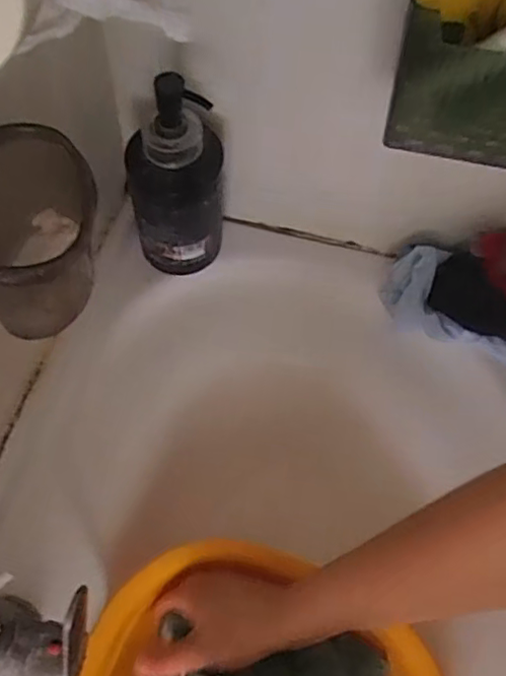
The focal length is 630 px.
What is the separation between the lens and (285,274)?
0.61m

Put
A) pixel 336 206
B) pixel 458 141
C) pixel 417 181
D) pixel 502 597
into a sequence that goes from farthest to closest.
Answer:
pixel 336 206
pixel 417 181
pixel 458 141
pixel 502 597

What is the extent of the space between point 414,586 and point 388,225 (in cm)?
32.9

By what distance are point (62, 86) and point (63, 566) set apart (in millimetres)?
360

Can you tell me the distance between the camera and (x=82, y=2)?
241 mm

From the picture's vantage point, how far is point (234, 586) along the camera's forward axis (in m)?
0.44

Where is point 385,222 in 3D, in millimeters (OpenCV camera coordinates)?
(122, -106, 592)

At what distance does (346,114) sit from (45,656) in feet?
1.47

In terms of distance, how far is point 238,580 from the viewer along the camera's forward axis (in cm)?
44.6

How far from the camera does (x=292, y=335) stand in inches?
23.50

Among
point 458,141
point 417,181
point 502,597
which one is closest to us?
point 502,597

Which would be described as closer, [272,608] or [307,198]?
[272,608]

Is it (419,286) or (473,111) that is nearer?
(473,111)

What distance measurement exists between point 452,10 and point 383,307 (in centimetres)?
26.8

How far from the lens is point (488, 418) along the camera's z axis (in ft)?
1.85

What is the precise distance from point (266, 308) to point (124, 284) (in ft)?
0.45

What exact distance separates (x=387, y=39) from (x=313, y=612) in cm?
39.5

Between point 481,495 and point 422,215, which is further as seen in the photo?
point 422,215

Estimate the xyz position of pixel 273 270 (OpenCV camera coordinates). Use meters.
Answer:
(0.019, -0.065, 0.608)

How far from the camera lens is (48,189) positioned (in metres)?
0.40

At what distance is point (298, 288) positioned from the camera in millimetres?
601

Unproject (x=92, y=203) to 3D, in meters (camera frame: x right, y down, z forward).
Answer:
(-0.093, -0.078, 0.361)

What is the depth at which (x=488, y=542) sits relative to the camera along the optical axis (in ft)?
1.21
